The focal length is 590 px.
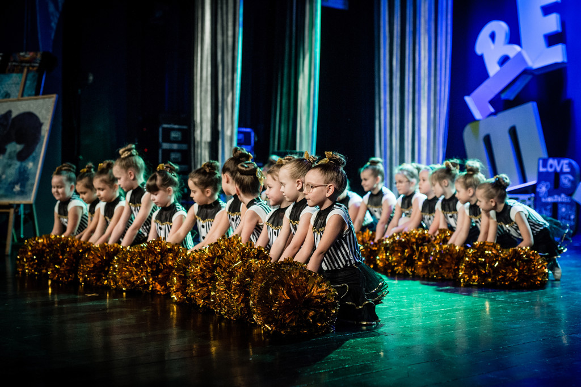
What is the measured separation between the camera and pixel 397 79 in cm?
839

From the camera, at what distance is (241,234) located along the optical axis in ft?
12.3

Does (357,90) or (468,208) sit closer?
(468,208)

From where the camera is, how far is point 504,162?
8.73 metres

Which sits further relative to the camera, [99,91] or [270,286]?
[99,91]

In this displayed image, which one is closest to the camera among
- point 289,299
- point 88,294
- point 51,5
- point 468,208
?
point 289,299

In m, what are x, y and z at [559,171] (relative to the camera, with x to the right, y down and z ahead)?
(3.59, -0.29, 7.80)

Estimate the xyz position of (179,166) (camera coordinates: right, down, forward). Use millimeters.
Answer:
(-1468, -360, 7754)

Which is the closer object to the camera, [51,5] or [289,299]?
[289,299]

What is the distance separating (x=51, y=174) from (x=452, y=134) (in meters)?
6.09

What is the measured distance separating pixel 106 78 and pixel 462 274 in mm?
5727

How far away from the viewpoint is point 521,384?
202 centimetres

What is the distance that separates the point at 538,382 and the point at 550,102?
7279mm

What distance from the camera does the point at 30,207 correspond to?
705cm

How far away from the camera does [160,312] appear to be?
10.9 feet

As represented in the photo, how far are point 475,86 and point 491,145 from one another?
102 cm

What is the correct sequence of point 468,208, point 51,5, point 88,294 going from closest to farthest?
point 88,294 → point 468,208 → point 51,5

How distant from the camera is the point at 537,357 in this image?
7.75 feet

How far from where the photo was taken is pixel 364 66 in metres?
9.09

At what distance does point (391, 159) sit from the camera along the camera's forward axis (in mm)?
8438

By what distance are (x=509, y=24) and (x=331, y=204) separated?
694cm

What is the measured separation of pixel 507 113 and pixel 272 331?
23.0ft

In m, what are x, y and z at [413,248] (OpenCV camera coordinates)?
(1.04, 0.47, 4.96)
